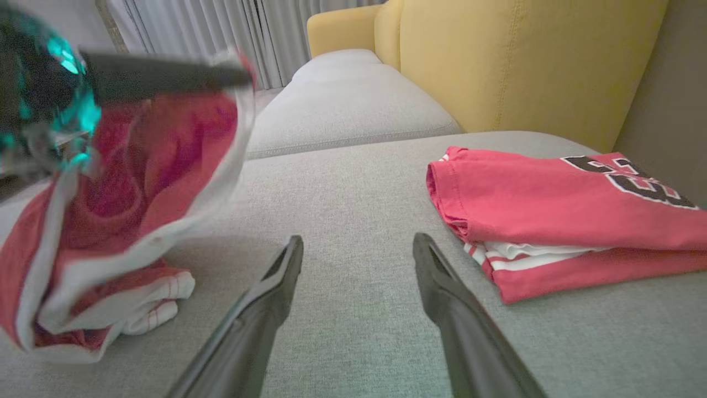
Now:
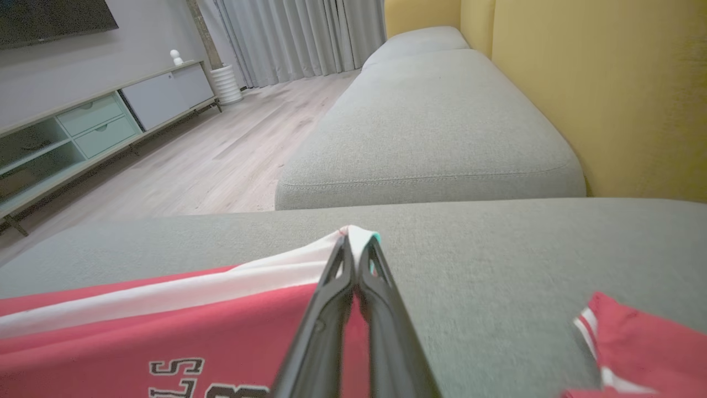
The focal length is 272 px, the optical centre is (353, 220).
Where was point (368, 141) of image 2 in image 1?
[308, 117]
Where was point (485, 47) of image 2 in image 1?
[395, 63]
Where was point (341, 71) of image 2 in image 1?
[269, 88]
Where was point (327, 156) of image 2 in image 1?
[274, 129]
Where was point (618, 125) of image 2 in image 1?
[476, 95]
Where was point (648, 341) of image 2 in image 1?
[470, 154]
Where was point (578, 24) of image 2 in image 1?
[450, 34]
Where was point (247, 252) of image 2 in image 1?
hidden
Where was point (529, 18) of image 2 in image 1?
[422, 36]
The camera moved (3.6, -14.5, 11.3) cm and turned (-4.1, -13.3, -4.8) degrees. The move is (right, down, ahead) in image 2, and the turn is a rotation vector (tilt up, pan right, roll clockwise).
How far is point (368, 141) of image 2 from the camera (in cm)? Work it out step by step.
In image 1: (308, 117)
Lens distortion: small
Corrected for the turn = (308, 117) rotated by (4.1, 13.3, 4.8) degrees = (381, 94)
Shift in y = 94 - 141 = -47 px
Pixels from centre = 94 - 220 = -126 px
Depth = (focal length * move down - pixels from centre * move ahead) / shift = (272 * (-14.5) - (-126) * 11.3) / (-47) = (-3944 - (-1423.8)) / (-47) = -2520.2 / (-47) = 53.6 cm
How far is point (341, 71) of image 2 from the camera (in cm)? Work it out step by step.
In image 1: (269, 88)
Lens distortion: small
Corrected for the turn = (269, 88) rotated by (4.1, 13.3, 4.8) degrees = (345, 65)
Shift in y = 65 - 71 = -6 px, too small to triangulate
Estimated depth ~ 335.5 cm
